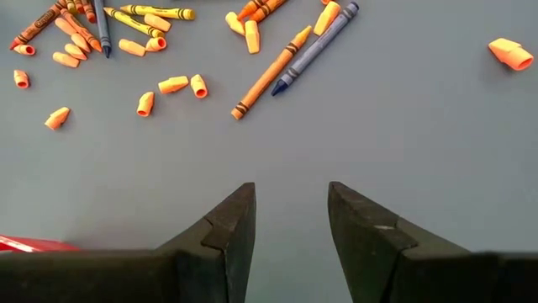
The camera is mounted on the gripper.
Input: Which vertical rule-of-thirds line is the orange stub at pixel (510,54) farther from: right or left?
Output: Left
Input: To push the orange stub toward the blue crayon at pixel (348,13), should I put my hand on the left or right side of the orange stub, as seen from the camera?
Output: Right
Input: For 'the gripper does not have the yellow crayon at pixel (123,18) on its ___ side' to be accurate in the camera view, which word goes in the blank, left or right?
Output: Right
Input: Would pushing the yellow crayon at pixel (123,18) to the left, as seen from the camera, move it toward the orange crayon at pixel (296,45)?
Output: No
